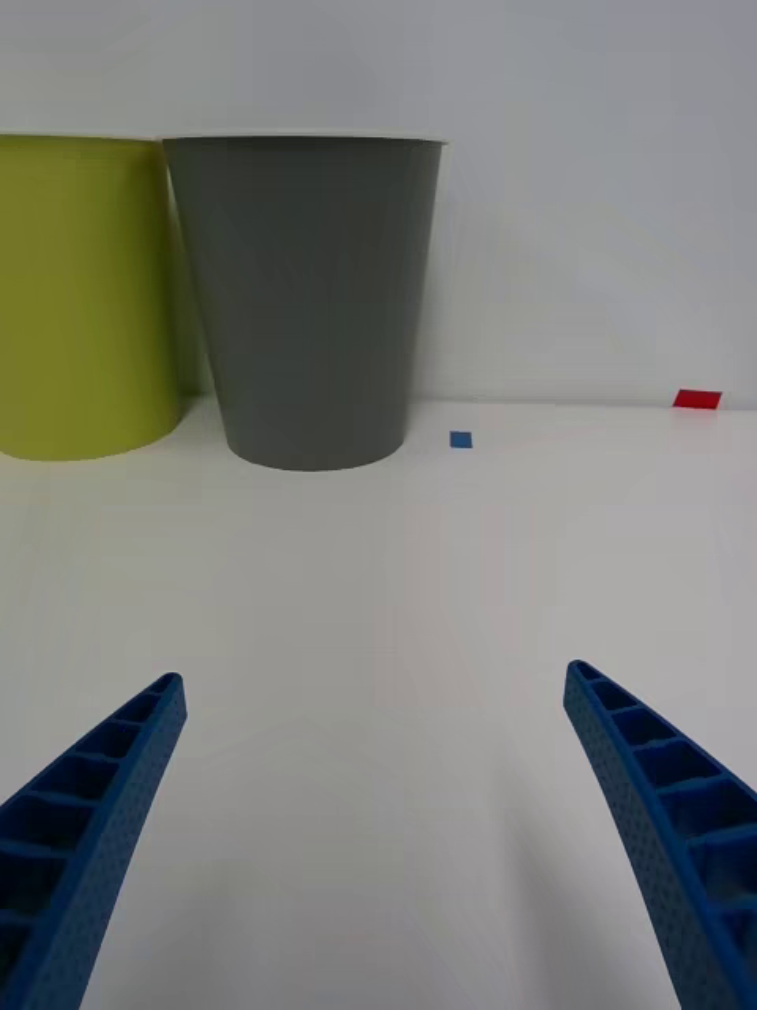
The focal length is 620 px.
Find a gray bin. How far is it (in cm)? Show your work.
Position in the image: (308, 286)
Edge pixels: (299, 469), (303, 138)
Size in pixels = √((303 − 299)² + (469 − 138)²) = 331 px
Physical size ≈ 22.5 cm
Distance = focal length × physical size / size in pixels = 620 × 22.5 / 331 = 42.1 cm
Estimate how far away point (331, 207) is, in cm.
38.2
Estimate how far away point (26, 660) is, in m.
0.294
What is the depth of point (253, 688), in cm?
28.0
